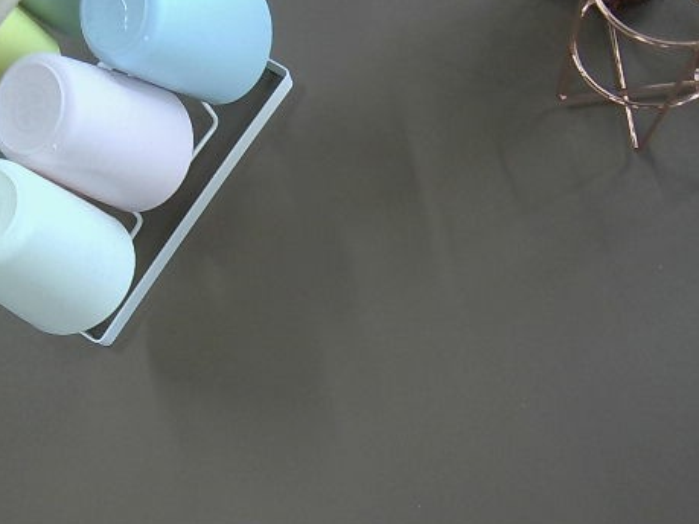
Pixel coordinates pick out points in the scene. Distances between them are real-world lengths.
The segment joining pixel <675, 504> and pixel <555, 386> has a length of 91 millimeters.
Between pixel <351, 387> and pixel <457, 459>, the distance is 77 millimeters.
Checking pixel <567, 169> against pixel <122, 250>, the one with less depth is pixel <122, 250>.
In camera coordinates, pixel <675, 504> has a depth of 397 millimeters.
Measured in 3D, the distance from pixel <669, 520> to pixel <567, 169> is 219 millimeters.
